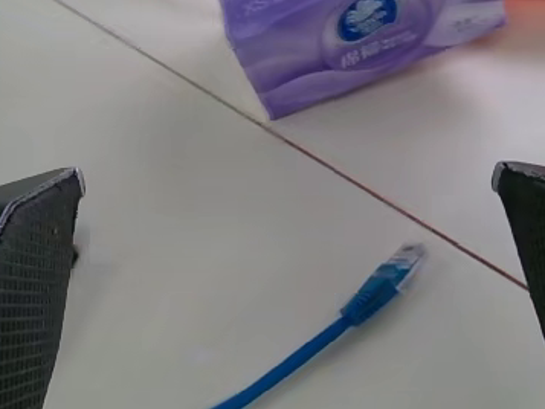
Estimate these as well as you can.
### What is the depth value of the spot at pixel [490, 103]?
309 millimeters

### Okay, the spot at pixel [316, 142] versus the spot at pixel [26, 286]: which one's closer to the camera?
The spot at pixel [26, 286]

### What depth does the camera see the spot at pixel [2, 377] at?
67 millimeters

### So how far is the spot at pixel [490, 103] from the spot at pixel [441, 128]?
30 millimeters

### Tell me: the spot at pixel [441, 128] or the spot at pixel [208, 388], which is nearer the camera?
The spot at pixel [208, 388]

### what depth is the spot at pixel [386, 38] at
309 millimeters

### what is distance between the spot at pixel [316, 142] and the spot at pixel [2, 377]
253 millimeters

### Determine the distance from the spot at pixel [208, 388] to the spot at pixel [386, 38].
192 millimeters

